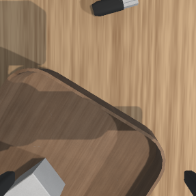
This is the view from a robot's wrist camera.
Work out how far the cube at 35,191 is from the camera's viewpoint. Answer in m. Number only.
0.205
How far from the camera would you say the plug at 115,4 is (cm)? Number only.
20.4
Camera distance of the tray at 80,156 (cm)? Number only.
23.5
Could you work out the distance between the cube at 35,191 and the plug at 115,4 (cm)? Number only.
19.1
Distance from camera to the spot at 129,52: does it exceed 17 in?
no
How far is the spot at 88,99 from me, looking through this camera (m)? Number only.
0.195
